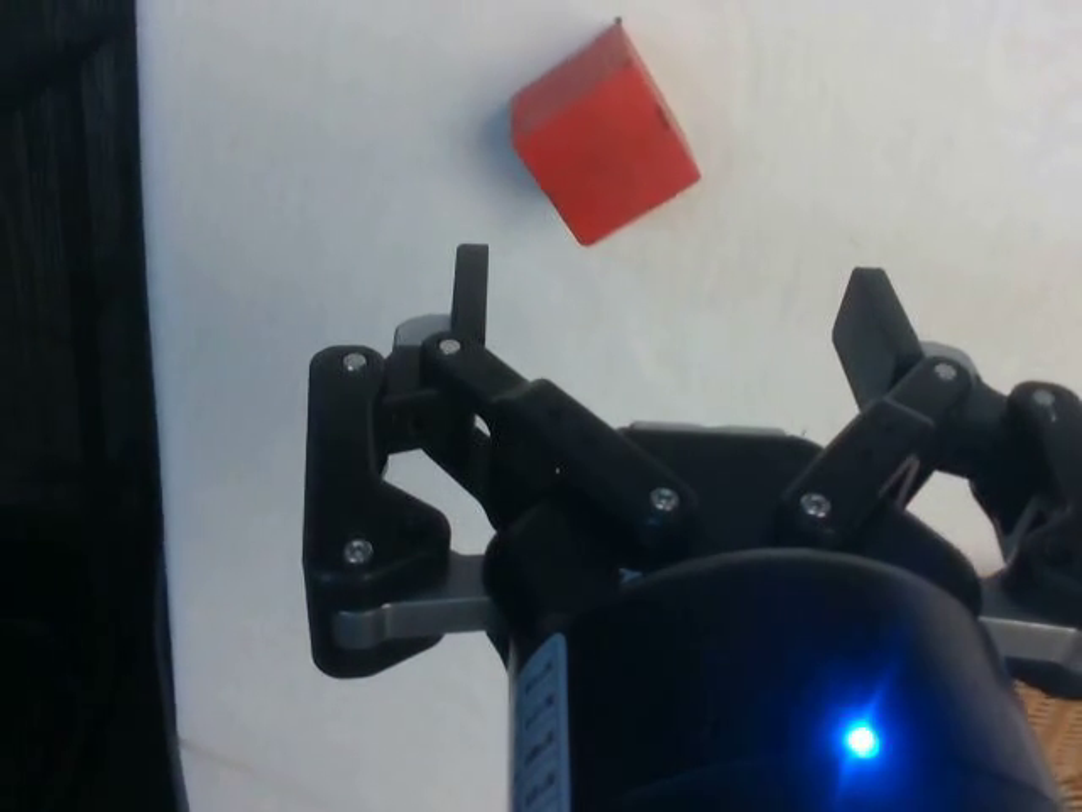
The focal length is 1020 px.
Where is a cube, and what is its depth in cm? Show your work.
Pixel: (604, 132)
Endpoints: (532, 174), (663, 97)
Apparent size = √((663 − 532)² + (174 − 97)²) = 152 px
True size ≈ 5.0 cm
Distance from the camera = focal length × true size / apparent size = 1020 × 5.0 / 152 = 33.6 cm
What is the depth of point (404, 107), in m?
0.393
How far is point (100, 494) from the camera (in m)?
1.424
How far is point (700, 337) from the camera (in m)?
0.450
